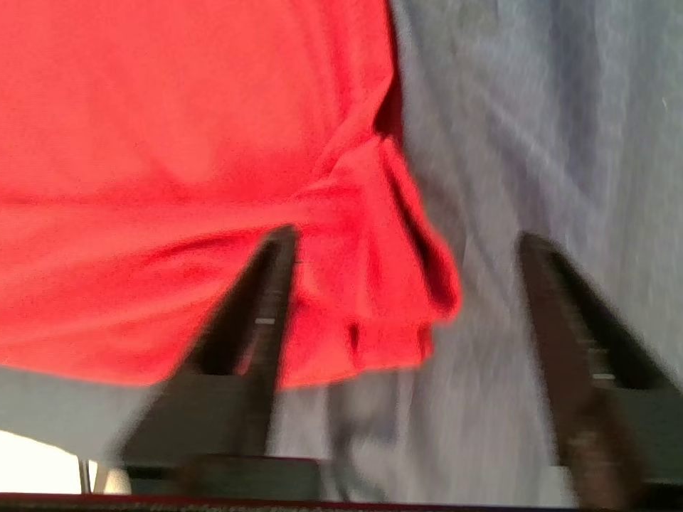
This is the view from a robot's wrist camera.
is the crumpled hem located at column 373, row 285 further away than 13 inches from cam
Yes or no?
no

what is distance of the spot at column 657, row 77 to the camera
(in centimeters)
15.4 centimeters

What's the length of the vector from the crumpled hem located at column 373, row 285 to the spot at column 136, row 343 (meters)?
0.143 meters

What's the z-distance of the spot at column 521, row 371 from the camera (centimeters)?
17.1 centimeters

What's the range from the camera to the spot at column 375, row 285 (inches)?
6.0 inches

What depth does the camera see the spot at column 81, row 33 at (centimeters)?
21.3 centimeters

